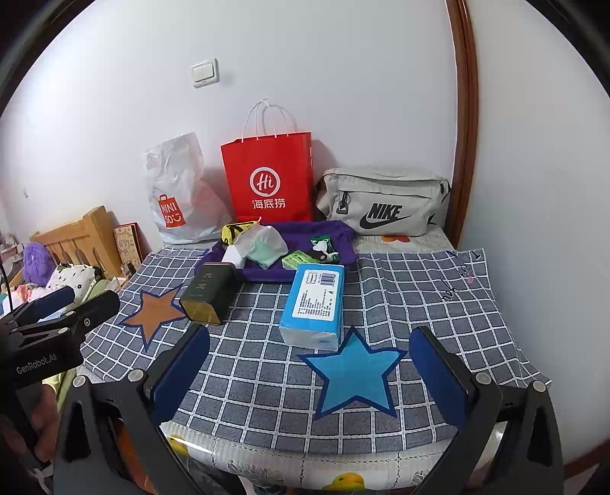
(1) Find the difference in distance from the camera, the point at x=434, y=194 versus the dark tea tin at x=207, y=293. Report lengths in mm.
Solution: about 183 mm
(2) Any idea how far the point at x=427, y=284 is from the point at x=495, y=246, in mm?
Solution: about 276 mm
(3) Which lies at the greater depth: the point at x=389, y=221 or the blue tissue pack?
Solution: the point at x=389, y=221
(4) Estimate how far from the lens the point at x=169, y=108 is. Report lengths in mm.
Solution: about 563 mm
